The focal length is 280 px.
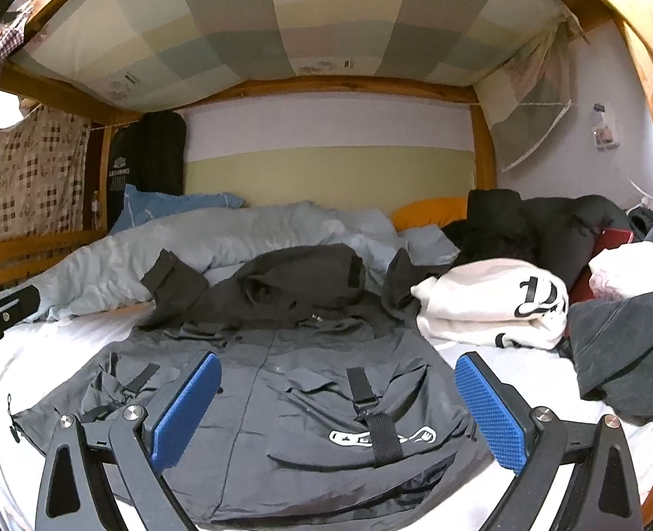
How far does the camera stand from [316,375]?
13.78 inches

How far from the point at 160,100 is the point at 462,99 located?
1463 millimetres

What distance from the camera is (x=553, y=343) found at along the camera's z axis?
1.091 ft

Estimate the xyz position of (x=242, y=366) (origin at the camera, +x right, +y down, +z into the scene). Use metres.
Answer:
(-0.130, 0.155, 0.402)

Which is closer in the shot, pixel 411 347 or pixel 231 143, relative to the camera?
pixel 411 347

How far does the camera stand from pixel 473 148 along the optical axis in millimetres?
1239

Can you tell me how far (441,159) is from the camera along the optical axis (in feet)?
4.11

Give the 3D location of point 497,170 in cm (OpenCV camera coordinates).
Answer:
(83.6, -47.4, 114.9)

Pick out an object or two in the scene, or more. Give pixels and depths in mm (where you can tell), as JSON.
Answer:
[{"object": "folded white garment", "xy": [491, 301], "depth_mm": 399}, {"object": "light blue duvet", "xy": [229, 246], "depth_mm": 854}, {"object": "dark grey garment", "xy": [638, 352]}]

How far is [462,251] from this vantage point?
29.60 inches

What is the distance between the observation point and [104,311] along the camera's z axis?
65.6 centimetres

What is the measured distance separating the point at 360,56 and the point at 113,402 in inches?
47.18

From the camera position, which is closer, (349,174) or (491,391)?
(491,391)

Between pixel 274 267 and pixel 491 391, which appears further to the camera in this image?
pixel 274 267

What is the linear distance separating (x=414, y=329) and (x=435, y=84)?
50.03 inches

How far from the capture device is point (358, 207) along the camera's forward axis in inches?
50.64

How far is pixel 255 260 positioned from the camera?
0.71 metres

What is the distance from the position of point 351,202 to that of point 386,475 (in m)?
1.20
